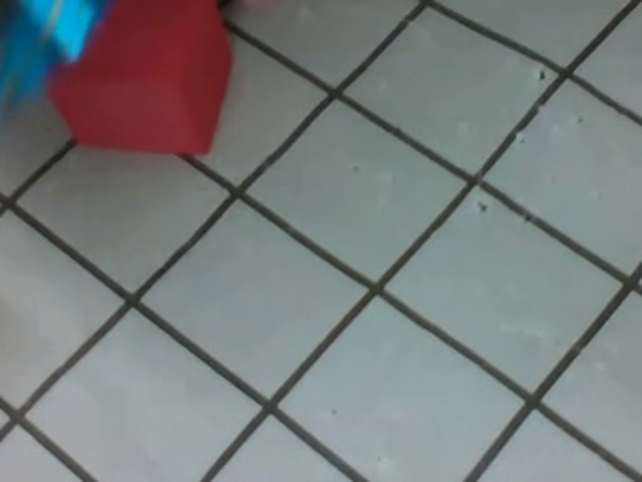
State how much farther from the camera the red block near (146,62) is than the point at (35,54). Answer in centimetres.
6.2
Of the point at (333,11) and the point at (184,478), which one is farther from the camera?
point at (333,11)
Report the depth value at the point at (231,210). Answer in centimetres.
33.6
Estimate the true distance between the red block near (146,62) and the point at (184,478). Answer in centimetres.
10.1
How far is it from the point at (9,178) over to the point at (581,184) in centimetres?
15.1
